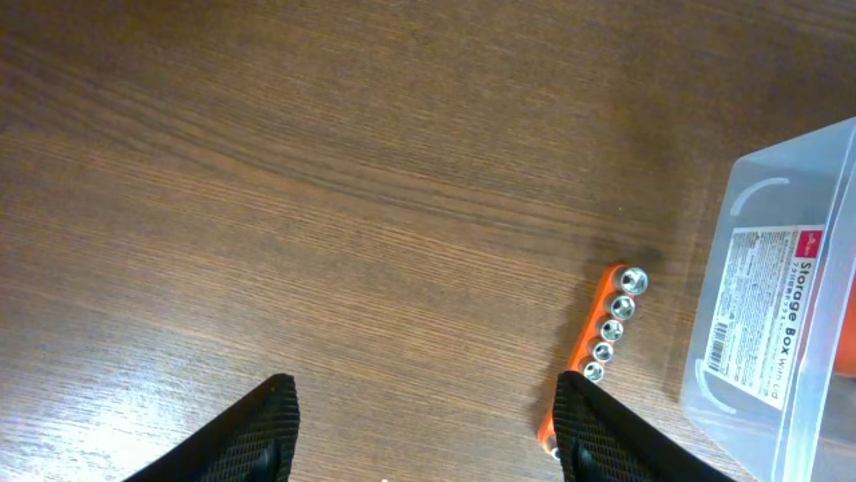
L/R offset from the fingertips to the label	Right 7.0in
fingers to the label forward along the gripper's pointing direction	4.9in
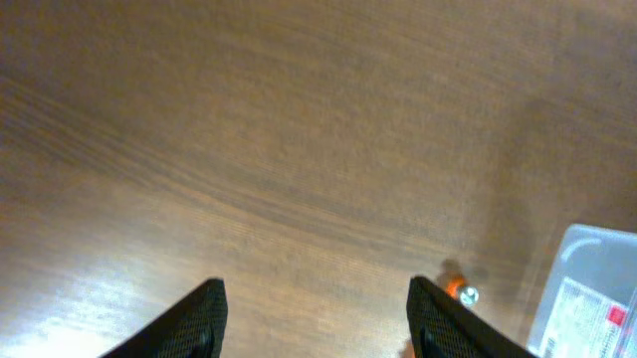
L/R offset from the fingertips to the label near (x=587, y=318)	Right 7.9in
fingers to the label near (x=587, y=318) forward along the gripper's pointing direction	3.9in
